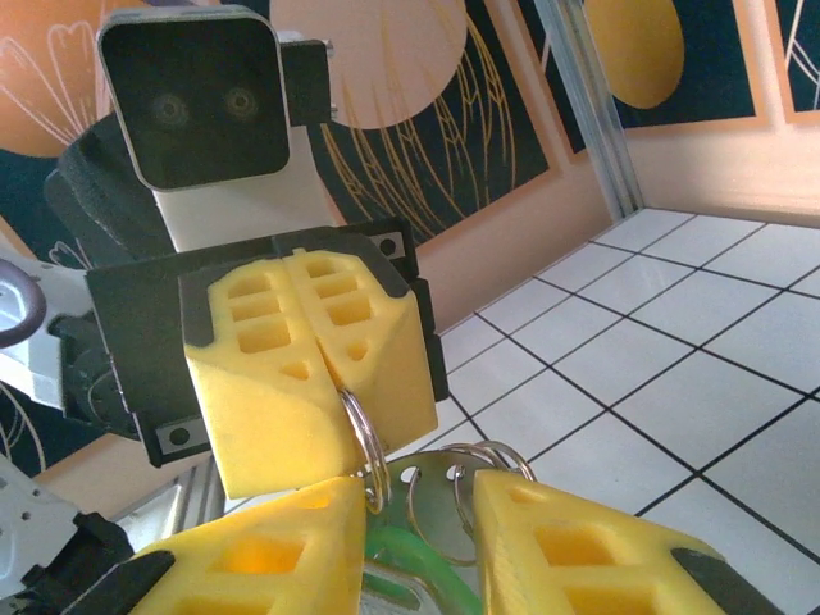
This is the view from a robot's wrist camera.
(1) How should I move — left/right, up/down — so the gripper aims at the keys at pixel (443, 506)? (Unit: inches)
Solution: 0.2 inches right / 0.5 inches down.
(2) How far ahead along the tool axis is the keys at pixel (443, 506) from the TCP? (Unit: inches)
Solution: 0.4 inches.
